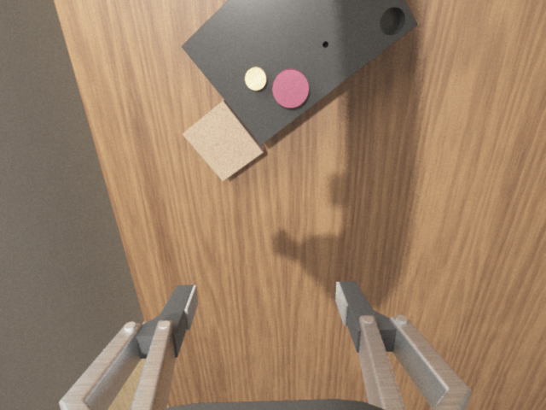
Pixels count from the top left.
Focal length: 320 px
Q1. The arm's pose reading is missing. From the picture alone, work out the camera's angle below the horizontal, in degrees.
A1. 63°

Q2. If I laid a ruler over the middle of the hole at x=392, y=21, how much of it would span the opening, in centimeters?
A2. 2.6 centimetres

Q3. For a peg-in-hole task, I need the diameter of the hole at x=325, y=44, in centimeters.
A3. 0.7 centimetres

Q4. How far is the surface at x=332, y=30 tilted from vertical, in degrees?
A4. 90°

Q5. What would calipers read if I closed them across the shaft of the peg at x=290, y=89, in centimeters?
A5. 4.0 centimetres

